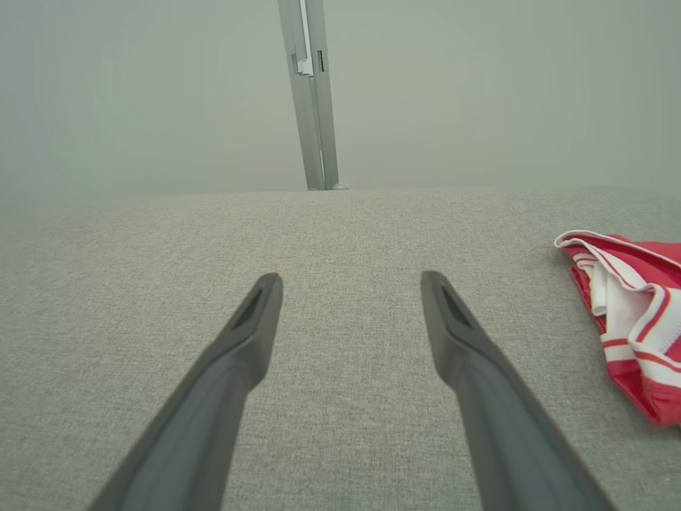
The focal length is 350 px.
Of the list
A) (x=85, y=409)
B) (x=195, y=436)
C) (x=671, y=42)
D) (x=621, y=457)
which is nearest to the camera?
(x=195, y=436)

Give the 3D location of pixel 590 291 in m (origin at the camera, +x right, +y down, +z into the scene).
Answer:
(0.169, 0.024, 0.233)

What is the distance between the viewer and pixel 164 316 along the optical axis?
0.860 ft

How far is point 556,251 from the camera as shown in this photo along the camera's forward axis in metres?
0.300

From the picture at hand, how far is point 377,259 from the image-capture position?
0.303 metres

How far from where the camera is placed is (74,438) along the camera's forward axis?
0.193m

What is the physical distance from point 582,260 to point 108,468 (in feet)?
1.075

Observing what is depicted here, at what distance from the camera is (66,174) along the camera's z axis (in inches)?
33.41

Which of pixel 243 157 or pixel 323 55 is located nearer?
pixel 323 55

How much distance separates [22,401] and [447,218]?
37.0 cm

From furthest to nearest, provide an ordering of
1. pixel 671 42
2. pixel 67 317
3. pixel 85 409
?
pixel 671 42 → pixel 67 317 → pixel 85 409

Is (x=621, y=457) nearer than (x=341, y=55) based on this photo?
Yes

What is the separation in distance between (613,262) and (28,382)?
40.1 centimetres

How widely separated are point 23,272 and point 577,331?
1.581 feet

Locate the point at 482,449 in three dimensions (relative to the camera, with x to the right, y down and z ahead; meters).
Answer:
(0.027, 0.036, 0.065)

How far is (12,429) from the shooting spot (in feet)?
0.657

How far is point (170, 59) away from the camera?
66.8 cm

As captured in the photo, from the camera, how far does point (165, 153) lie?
30.79 inches

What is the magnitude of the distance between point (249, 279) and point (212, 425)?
0.756 ft

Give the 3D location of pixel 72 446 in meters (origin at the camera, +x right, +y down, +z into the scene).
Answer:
(-0.150, 0.107, 0.190)

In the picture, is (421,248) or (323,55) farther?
(323,55)

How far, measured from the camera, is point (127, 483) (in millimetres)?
53

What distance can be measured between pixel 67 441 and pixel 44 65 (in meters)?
0.856
